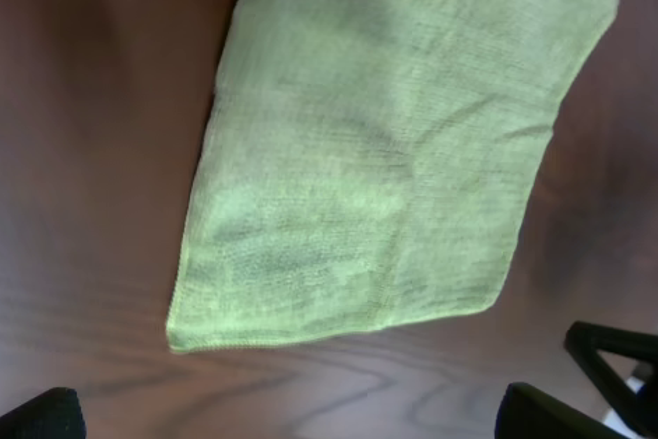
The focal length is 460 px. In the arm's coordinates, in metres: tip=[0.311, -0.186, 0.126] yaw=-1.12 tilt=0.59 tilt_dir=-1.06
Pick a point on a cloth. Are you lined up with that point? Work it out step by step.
Cloth: pixel (391, 92)
Spot straight below the gripper: (108, 215)
Offset right in the picture: about 0.163 m
Offset up in the picture: about 0.045 m
Picture right, in the arm's axes = (cos(yaw), sin(yaw)) = (cos(-1.12), sin(-1.12)) = (0.436, -0.900)
Picture up, in the arm's axes = (-sin(yaw), cos(yaw)) = (0.900, 0.436)
Move = offset right * picture right + offset up * picture up = 0.163 * (0.436, -0.900) + 0.045 * (0.900, 0.436) = (0.112, -0.127) m
Goal = tip + move = (0.311, -0.186) + (0.112, -0.127) = (0.423, -0.313) m
Distance to move = sqrt(0.112^2 + (-0.127)^2) = 0.169 m
Lined up (within 0.02 m)? 0.169 >= 0.02, so no
